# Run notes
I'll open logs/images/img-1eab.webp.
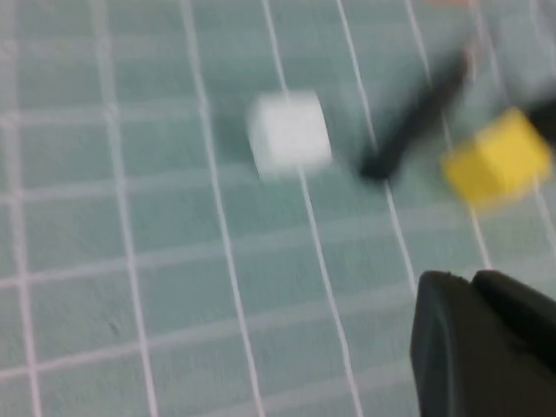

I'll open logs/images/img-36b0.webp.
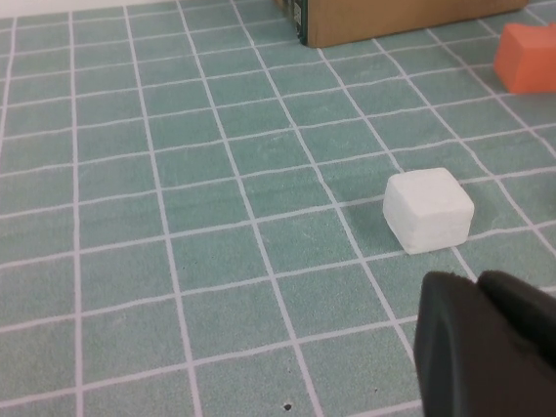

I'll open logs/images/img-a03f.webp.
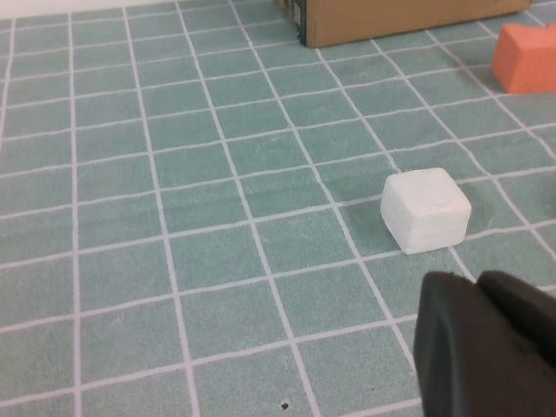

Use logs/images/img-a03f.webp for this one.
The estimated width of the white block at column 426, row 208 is 46mm.
